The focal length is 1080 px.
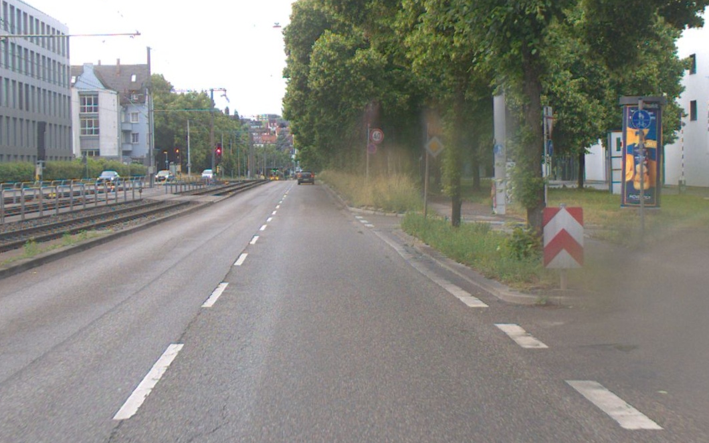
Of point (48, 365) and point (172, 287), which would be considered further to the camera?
point (172, 287)

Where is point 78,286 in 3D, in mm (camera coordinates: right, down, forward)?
(-3696, 826, 14459)

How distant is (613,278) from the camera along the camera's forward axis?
14138mm

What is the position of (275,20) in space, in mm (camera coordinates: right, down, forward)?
(-4364, -10664, 59679)

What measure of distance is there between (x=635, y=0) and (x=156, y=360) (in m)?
10.5

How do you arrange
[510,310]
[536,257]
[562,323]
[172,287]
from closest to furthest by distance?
[562,323] < [510,310] < [172,287] < [536,257]

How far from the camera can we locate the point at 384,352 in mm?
9265

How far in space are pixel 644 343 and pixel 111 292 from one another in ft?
22.2

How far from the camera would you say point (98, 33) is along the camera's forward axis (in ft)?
116

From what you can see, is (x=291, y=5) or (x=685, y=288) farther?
(x=291, y=5)

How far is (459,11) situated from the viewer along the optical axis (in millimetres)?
17067

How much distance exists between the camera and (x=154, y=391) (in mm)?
7535

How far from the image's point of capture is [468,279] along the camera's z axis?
15.8m

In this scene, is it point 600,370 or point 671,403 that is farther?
point 600,370

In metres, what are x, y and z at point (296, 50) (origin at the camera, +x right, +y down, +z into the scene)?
(-2.86, -8.07, 53.10)

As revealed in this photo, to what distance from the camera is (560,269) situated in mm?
14182

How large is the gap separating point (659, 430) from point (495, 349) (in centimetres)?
298

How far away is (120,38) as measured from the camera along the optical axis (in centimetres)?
3564

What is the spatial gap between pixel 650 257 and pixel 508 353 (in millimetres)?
11688

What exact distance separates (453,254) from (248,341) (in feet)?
33.4

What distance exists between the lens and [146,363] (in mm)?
8695

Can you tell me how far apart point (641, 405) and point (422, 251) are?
47.1 ft

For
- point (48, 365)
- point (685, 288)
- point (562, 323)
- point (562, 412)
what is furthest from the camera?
point (685, 288)
